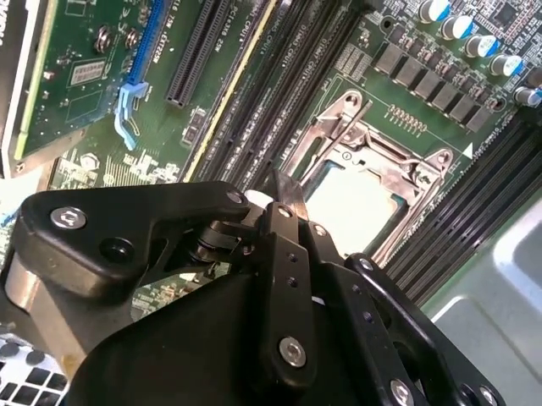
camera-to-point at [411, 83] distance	14.3 cm
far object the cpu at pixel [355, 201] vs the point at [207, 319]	the cpu at pixel [355, 201]
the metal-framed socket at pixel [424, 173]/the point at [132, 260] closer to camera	the point at [132, 260]
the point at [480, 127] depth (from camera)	15.7 cm
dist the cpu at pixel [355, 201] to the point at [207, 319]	11.3 cm
